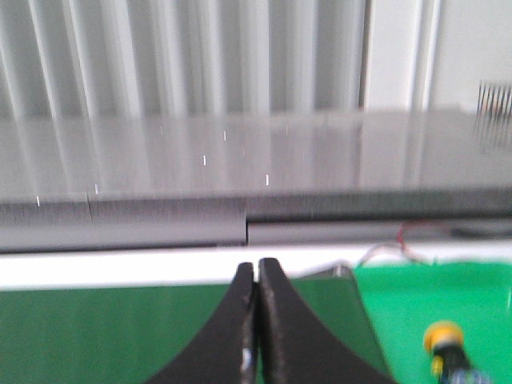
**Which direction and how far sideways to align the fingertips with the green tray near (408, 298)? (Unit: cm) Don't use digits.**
Right: nineteen centimetres

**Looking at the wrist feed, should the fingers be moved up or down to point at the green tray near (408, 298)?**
Down

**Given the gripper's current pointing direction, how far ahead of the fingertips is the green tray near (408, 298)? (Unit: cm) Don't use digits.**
Thirty-one centimetres

